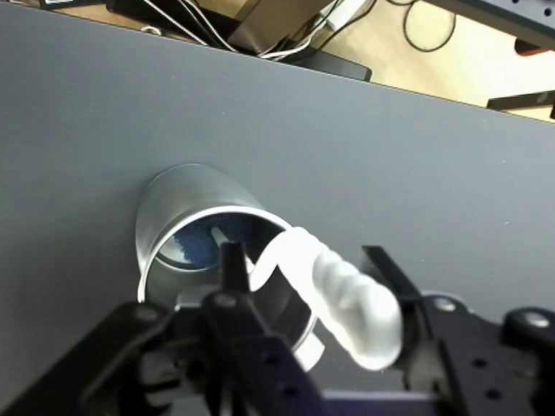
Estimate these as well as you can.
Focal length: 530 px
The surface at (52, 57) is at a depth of 0.419 metres.
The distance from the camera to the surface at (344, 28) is 1.271 metres.
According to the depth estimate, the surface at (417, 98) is 0.498 metres from the camera.
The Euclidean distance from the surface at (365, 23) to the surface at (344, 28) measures 0.053 metres.
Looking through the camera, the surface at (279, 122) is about 0.472 metres away.
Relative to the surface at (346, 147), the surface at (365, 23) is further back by 0.796 metres.
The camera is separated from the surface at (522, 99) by 0.646 metres.
